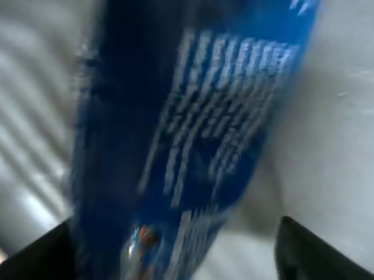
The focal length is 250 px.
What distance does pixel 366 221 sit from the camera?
0.140 meters

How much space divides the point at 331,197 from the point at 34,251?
0.137 m

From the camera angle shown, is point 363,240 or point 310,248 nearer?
point 310,248

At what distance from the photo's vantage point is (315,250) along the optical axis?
70 millimetres

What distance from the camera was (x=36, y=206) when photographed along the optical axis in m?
0.174

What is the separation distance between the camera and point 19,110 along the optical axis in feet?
0.462

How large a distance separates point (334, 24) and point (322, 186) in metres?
0.078

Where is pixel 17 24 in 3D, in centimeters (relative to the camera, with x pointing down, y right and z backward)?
(-5.7, -8.3, -12.0)

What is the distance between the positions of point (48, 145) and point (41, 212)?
6.0 centimetres

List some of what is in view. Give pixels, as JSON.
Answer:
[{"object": "blue packet", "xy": [191, 117]}]

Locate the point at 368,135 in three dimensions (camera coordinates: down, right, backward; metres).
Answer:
(-0.002, 0.082, -0.117)

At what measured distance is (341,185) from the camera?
0.432 ft

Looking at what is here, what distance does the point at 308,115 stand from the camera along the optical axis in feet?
0.384

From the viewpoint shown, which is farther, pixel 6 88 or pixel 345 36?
pixel 6 88

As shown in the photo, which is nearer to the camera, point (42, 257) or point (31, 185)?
point (42, 257)

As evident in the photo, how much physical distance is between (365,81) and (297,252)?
79mm

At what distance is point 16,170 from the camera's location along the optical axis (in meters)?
0.162

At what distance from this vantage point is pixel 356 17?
9.9 centimetres
